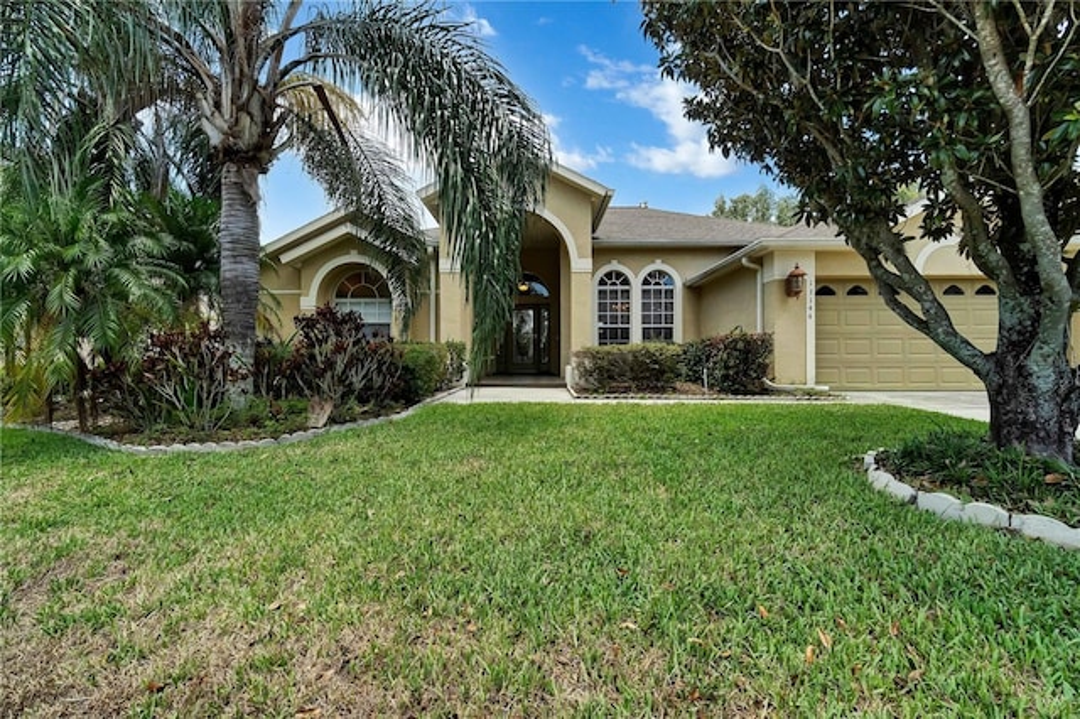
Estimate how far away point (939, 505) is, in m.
3.918
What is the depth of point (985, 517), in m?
3.680
